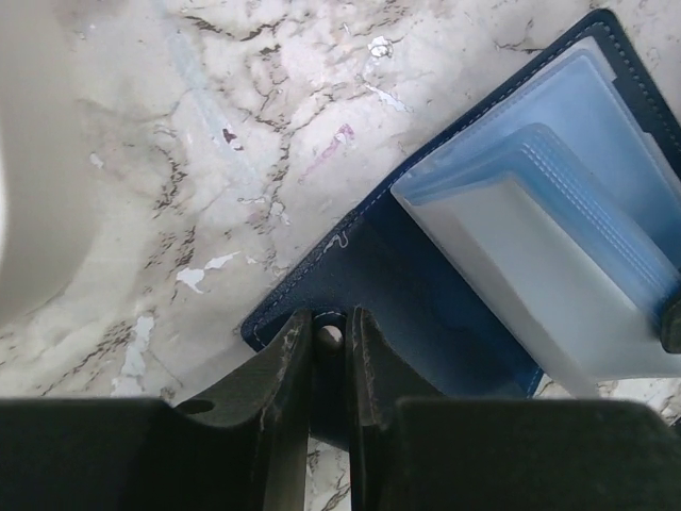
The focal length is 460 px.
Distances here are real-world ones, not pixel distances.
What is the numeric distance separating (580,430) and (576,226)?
0.097 meters

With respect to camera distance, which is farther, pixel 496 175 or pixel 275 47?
pixel 275 47

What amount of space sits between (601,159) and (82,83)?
156 mm

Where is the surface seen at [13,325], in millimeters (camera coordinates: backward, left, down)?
(-134, 94, 20)

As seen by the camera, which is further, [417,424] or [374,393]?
[374,393]

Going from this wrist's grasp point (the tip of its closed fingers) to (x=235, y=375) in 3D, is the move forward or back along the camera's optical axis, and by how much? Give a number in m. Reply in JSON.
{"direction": "back", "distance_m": 0.058}

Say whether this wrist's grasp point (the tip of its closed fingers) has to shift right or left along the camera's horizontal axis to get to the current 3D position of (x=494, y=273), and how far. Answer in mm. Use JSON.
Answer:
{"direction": "right", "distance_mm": 50}

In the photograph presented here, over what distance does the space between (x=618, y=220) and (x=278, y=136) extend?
104mm

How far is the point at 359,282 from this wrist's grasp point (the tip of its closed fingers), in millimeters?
19

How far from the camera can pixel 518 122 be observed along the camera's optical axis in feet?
0.423

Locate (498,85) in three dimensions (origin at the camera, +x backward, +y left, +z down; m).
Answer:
(-0.175, -0.061, -0.065)

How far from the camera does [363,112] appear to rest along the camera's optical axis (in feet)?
0.526

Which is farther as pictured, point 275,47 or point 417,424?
point 275,47

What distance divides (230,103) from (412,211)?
67mm

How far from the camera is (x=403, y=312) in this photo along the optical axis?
0.167 metres

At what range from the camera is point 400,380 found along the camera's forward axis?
3.42 inches

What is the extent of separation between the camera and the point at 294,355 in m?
0.102

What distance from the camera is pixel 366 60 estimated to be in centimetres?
15.9

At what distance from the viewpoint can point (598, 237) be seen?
0.116m

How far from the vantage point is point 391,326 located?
0.543 feet

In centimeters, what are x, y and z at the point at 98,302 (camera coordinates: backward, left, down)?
(-14.1, 7.3, 1.4)

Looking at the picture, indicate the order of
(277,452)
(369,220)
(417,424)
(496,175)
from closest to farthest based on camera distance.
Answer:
(417,424) < (277,452) < (496,175) < (369,220)

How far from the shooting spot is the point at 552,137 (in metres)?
0.111

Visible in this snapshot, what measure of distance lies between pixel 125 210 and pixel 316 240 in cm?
6.0

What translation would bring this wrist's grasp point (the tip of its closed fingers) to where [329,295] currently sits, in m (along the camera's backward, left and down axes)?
(-0.010, 0.002, -0.007)

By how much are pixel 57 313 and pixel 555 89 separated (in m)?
0.160

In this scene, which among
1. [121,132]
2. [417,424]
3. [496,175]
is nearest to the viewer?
[417,424]
